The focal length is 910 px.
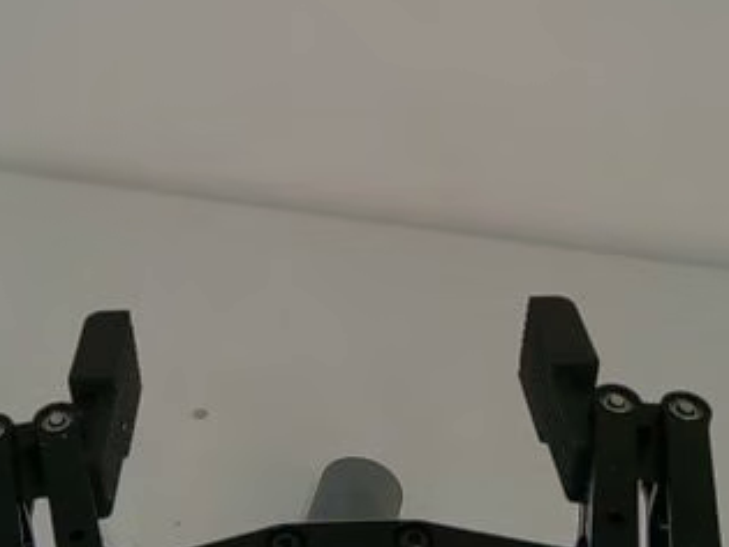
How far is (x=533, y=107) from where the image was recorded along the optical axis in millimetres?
417

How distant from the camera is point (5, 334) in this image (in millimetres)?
375

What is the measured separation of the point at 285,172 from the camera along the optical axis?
464 mm

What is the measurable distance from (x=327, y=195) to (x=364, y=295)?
0.236 ft

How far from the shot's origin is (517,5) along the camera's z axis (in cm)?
38.9

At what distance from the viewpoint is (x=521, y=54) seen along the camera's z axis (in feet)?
1.319

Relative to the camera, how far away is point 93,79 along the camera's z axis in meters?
0.450

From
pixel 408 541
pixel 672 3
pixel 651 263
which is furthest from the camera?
pixel 651 263

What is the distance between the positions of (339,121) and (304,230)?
0.189ft

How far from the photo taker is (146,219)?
45.3cm

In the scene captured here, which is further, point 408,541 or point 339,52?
point 339,52

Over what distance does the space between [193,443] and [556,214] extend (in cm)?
21.3

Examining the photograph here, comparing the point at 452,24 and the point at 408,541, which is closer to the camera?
the point at 408,541

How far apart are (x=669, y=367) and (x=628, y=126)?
10.7 centimetres

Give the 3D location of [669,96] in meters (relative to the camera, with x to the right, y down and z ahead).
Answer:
(0.132, -0.077, 0.401)

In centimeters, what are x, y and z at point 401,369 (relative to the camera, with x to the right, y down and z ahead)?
(1.5, 3.9, 38.3)

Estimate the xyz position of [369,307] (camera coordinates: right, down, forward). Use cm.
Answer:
(0.1, 1.5, 41.3)

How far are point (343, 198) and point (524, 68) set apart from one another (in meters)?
0.115

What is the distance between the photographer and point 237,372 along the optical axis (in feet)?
1.223

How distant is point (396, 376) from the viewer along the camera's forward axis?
1.244 ft

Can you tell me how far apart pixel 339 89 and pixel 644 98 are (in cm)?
13.8

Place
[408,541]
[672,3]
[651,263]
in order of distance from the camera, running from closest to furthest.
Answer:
[408,541], [672,3], [651,263]

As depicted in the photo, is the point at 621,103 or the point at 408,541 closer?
the point at 408,541
